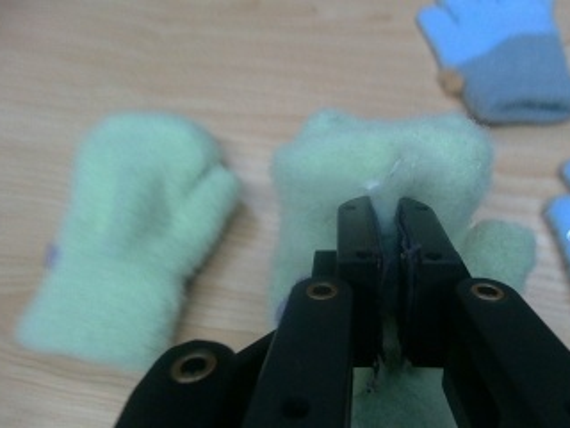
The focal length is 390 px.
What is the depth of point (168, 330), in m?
0.148
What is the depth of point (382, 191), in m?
0.129
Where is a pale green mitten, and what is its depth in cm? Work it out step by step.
Position in the image: (155, 191)
Edge pixels: (94, 360), (178, 116)
Size in the image = √((178 − 94)² + (360 − 116)²) = 258 px
Real size ≈ 10.6 cm
Depth = focal length × real size / size in the image = 390 × 10.6 / 258 = 16.0 cm
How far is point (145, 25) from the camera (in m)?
0.254
